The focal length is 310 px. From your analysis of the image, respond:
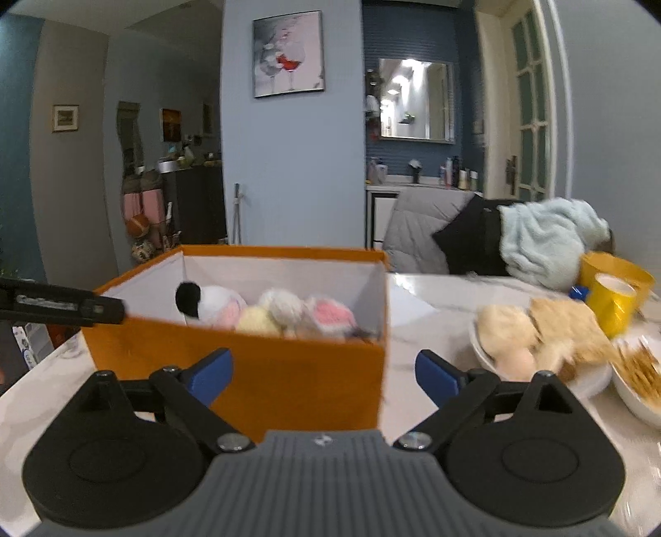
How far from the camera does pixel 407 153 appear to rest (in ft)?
7.483

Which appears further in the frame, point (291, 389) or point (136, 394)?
point (291, 389)

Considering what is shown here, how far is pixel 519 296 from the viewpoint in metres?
0.510

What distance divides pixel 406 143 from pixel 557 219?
196.0 centimetres

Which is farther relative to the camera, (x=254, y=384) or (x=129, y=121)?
(x=129, y=121)

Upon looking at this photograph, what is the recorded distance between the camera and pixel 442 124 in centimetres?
216.9

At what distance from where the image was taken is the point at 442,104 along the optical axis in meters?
2.107

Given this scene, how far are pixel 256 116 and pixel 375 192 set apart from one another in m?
0.911

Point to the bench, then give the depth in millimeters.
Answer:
(434, 331), 413 millimeters

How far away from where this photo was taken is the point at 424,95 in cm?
210.1

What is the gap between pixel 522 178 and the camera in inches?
60.67

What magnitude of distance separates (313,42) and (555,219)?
5.714 feet

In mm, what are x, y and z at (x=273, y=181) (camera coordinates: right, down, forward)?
(-359, -648, 1851)

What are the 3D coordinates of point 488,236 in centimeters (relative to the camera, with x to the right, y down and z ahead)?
(38.9, -11.9, 68.2)

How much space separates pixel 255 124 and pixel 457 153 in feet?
5.240

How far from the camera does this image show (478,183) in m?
1.953

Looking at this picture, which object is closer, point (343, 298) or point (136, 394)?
point (136, 394)

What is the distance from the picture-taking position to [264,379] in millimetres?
197
